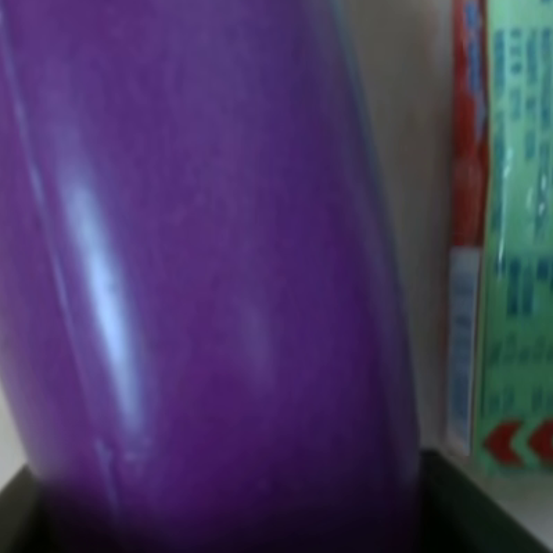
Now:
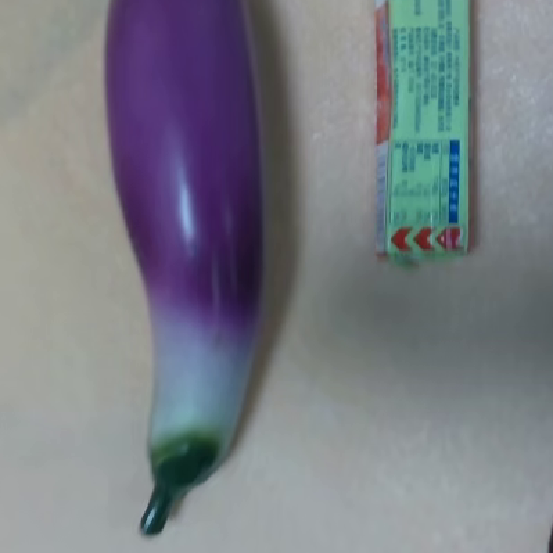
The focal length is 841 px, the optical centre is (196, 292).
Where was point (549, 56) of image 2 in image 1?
out of view
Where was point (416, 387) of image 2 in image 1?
out of view
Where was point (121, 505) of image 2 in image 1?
out of view
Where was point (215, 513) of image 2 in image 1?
out of view
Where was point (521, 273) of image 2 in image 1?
out of view
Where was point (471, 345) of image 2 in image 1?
out of view
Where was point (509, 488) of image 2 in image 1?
out of view
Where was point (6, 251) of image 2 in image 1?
out of view
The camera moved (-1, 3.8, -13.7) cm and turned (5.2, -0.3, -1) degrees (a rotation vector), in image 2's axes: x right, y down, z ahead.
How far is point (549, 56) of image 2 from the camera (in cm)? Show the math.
Match in image 1: out of view, so can't triangulate
Depth by eye ≈ 25.1 cm
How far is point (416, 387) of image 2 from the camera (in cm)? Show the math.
Match in image 1: out of view, so can't triangulate
Depth by eye ≈ 24.4 cm
